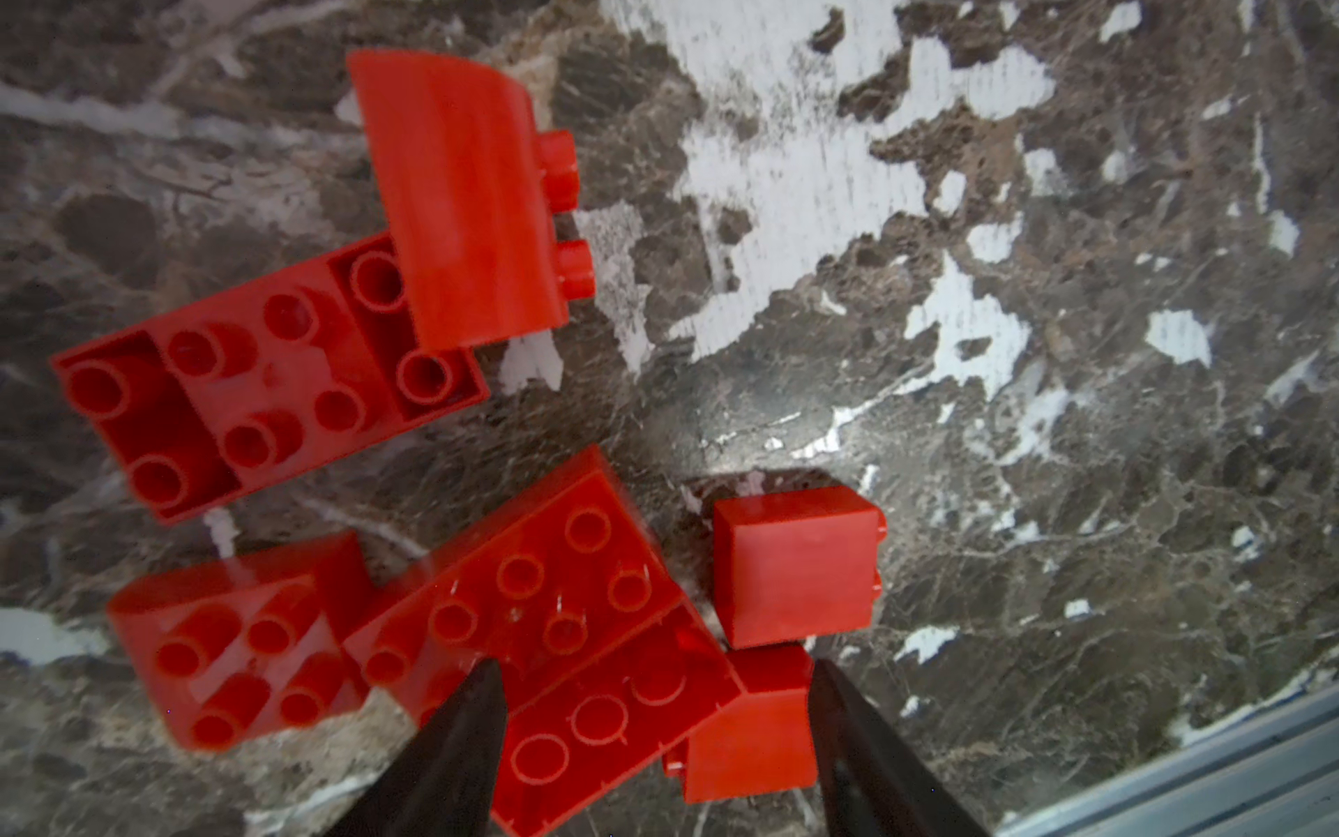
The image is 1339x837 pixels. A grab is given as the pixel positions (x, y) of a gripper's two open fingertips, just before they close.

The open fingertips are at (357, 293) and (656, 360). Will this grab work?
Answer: Yes

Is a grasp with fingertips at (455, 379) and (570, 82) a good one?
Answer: Yes

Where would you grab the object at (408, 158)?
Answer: [[381, 250], [645, 212]]

